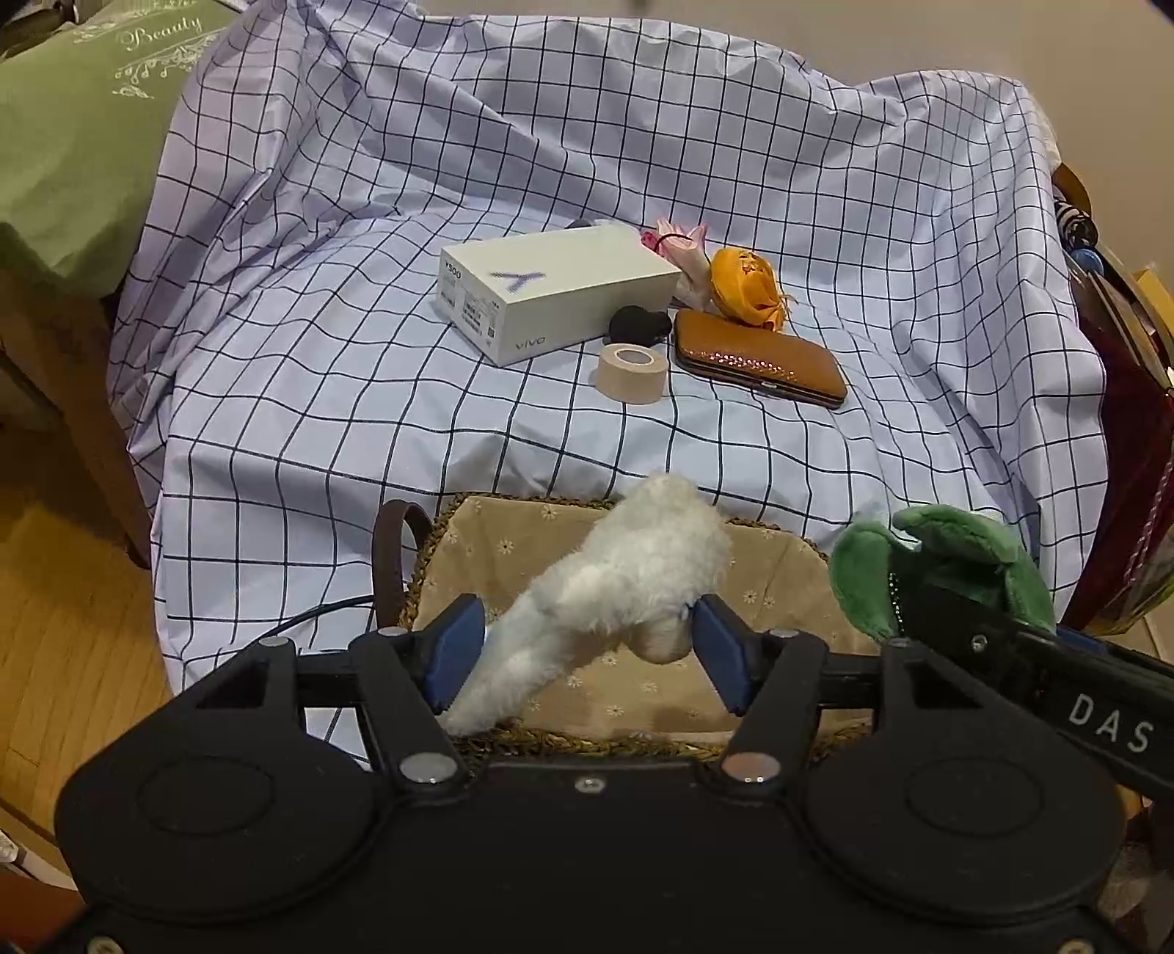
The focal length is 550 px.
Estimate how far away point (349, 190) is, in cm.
48.3
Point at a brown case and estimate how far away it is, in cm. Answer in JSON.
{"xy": [776, 362], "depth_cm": 42.9}
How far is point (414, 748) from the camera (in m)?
0.06
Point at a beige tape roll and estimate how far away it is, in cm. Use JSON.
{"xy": [629, 372], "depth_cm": 35.7}
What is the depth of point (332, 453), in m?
0.31
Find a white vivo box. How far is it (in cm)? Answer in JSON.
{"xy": [523, 296], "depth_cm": 35.1}
